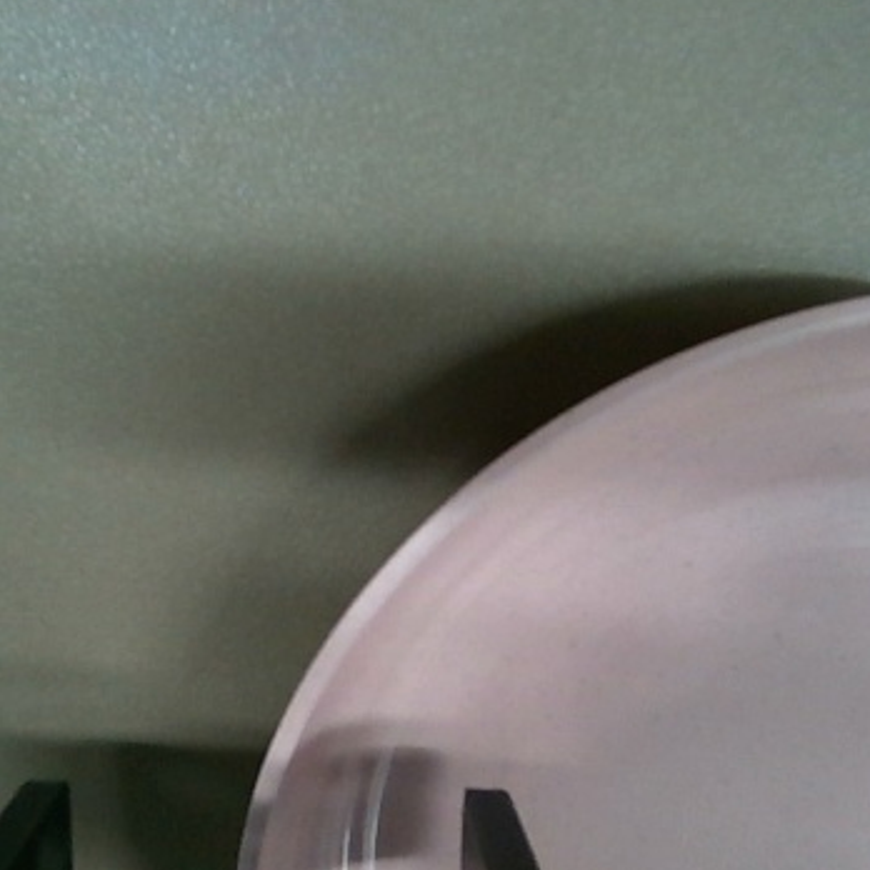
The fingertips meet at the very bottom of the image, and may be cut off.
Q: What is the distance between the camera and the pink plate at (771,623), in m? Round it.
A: ~0.15 meters.
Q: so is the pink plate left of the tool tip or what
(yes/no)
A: No.
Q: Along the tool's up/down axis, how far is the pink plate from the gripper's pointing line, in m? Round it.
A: Up 0.04 meters.
